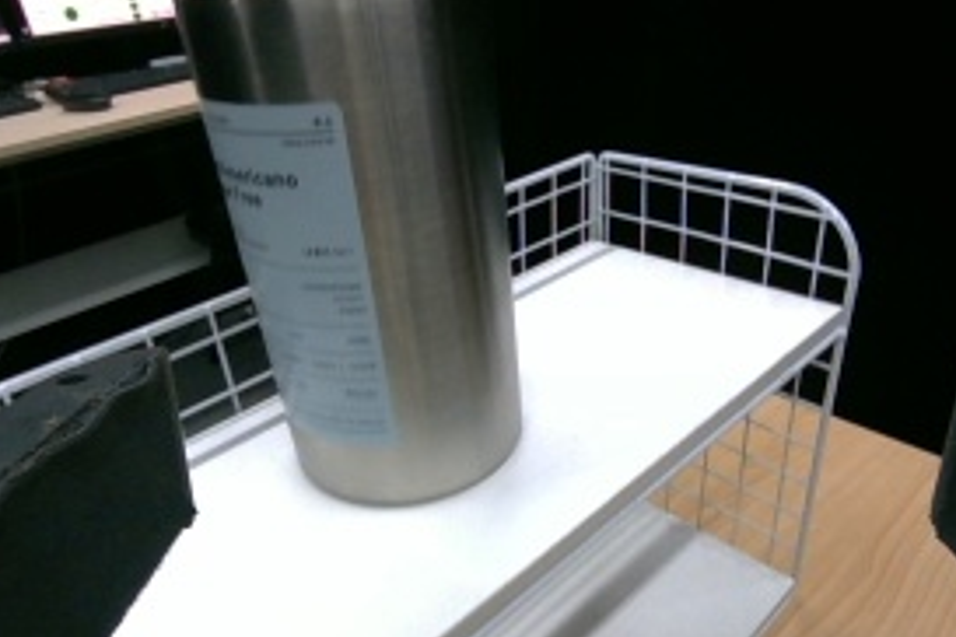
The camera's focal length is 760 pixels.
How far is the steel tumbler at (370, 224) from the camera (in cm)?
22.6
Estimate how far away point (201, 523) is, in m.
0.265
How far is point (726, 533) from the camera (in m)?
0.516
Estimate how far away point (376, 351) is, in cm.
22.8
